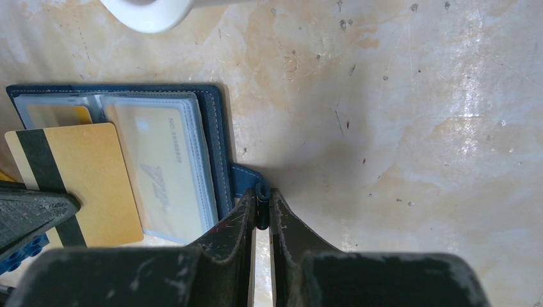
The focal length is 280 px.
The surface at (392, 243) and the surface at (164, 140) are five inches apart.
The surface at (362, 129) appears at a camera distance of five inches.
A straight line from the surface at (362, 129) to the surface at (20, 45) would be eight inches long.
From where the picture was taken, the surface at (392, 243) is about five inches away.
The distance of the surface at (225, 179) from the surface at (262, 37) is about three inches.
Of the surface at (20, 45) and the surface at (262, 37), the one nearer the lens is the surface at (262, 37).
